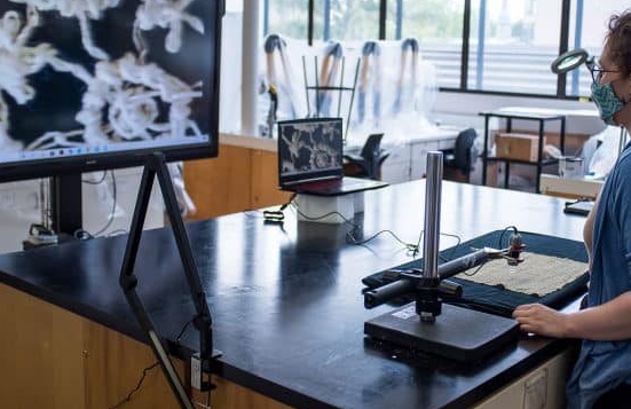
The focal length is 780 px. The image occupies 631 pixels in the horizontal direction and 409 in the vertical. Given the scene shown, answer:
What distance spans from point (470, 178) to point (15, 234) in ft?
11.6

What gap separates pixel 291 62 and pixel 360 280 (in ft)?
13.3

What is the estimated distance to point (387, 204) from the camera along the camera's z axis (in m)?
2.57

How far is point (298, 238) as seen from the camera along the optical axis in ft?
6.83

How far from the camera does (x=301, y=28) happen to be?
800 centimetres

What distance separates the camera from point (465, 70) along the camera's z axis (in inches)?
268

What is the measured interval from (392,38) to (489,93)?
3.77 feet

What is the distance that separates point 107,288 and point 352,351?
584mm

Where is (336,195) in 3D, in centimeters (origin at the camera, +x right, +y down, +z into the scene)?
(6, -3, 224)

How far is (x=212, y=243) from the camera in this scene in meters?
2.02

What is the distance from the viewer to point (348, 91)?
5572 millimetres

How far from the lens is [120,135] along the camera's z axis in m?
2.06

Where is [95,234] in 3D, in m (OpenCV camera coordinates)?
(-1.06, 0.14, 3.88)

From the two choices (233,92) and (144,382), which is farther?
(233,92)

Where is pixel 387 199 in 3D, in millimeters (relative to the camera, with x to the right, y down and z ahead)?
(247, -16, 2649)

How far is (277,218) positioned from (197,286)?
106 cm

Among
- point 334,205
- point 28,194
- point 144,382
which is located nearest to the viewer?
point 144,382

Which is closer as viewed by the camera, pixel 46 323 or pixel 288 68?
pixel 46 323

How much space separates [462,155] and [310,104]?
45.8 inches

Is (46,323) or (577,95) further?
(577,95)

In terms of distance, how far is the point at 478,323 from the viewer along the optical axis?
4.43 ft

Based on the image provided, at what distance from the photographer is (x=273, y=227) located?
7.26 ft

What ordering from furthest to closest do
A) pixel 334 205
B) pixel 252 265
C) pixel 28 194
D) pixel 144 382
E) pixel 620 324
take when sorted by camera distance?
pixel 28 194, pixel 334 205, pixel 252 265, pixel 144 382, pixel 620 324
